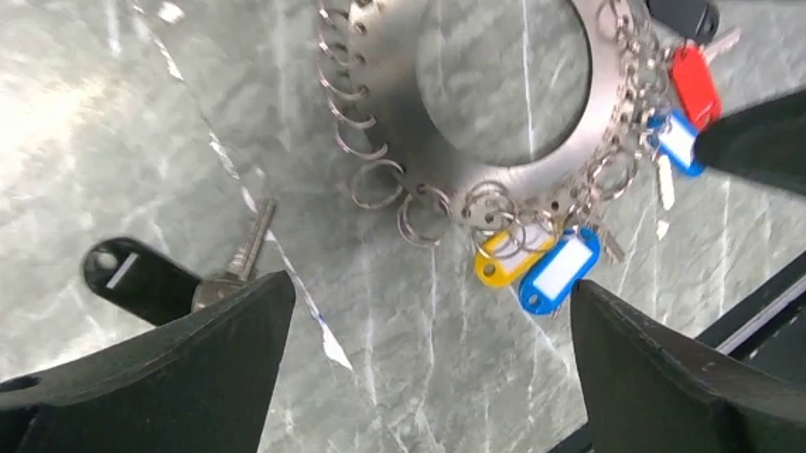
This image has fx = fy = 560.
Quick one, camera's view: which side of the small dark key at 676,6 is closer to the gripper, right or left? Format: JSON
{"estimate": "left"}

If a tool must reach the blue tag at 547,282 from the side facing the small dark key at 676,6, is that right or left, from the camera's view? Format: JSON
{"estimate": "right"}

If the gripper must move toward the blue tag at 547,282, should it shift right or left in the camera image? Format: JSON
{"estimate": "right"}

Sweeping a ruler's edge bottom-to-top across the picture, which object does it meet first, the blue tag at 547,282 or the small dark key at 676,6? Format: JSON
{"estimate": "the blue tag"}

